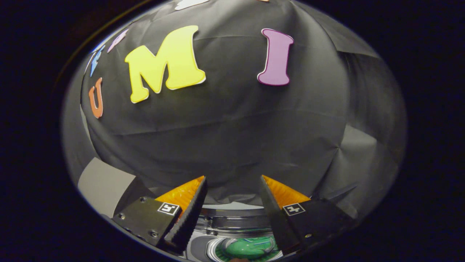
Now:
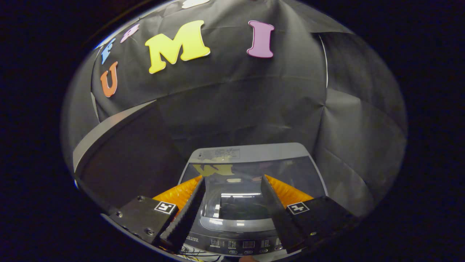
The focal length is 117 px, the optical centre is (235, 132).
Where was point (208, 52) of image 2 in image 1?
[203, 78]
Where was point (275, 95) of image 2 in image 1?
[286, 134]
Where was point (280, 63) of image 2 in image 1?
[296, 92]
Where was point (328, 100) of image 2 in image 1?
[344, 140]
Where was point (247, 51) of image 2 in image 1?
[258, 76]
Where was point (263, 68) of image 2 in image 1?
[275, 100]
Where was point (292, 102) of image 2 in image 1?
[304, 141]
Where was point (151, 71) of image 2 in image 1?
[133, 100]
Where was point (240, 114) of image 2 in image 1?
[243, 155]
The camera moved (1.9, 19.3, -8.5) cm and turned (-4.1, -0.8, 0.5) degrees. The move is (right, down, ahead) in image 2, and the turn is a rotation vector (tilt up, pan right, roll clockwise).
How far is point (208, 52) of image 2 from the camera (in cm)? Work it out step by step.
Match in image 1: (203, 78)
Lens distortion: too large to triangulate
Depth by eye: about 41.0 cm
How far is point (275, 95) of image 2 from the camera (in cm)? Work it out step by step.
Match in image 1: (286, 134)
Lens distortion: too large to triangulate
Depth by eye: about 55.6 cm
